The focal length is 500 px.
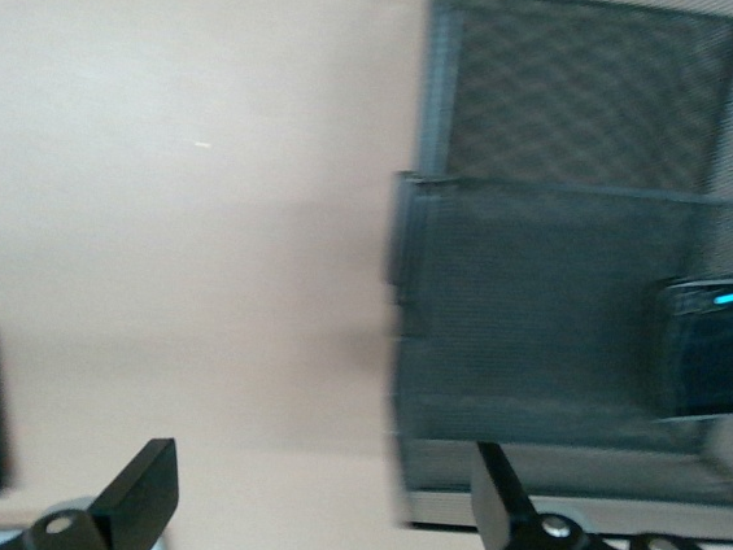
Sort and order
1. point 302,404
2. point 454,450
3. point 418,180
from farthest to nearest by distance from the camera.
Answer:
1. point 302,404
2. point 454,450
3. point 418,180

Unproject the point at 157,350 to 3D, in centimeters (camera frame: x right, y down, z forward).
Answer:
(-17.6, 6.4, 42.0)

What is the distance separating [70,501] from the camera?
17.53 inches

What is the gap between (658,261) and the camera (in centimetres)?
39.6

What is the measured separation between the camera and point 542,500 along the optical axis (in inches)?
12.16

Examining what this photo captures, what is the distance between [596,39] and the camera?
1.225 ft

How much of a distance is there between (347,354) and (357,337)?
0.017 metres

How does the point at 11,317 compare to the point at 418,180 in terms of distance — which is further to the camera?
the point at 11,317

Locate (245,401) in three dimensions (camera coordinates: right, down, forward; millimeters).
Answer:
(-104, 109, 432)

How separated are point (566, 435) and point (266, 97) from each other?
356mm

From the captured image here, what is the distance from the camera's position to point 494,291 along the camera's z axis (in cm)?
38.7

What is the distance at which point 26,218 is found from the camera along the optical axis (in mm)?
392

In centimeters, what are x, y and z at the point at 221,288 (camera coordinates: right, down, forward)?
(-11.9, 1.1, 40.9)

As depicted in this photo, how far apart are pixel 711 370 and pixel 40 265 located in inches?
18.86

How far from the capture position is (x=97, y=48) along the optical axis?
0.367 metres

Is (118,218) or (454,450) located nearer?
(454,450)

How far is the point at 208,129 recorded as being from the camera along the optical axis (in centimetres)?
38.2

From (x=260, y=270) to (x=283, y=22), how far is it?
0.619 ft

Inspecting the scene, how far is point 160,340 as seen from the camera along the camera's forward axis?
16.44 inches

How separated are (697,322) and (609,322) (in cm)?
12.0

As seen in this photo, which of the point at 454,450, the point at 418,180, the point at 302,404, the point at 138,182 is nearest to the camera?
the point at 418,180

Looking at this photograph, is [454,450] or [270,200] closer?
[454,450]

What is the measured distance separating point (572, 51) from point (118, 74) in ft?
1.120
